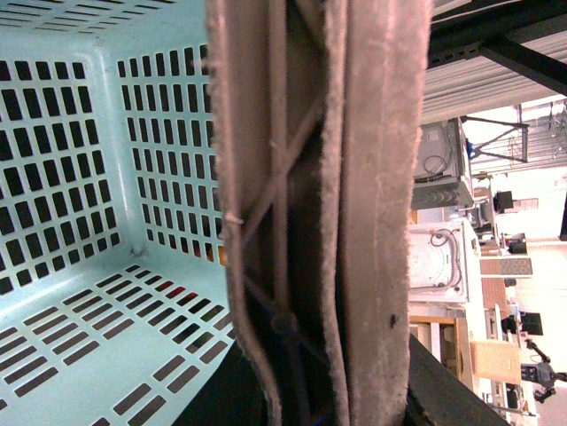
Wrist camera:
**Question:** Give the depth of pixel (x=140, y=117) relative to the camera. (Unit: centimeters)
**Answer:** 31.8 cm

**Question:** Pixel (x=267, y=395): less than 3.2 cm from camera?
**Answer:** no

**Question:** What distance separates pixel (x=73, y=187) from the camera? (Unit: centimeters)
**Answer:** 30.6 cm

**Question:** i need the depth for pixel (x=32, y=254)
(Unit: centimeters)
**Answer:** 29.1 cm

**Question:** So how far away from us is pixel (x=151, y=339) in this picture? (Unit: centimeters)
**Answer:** 27.8 cm

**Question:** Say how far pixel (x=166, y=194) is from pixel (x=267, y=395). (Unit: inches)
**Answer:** 11.8 in

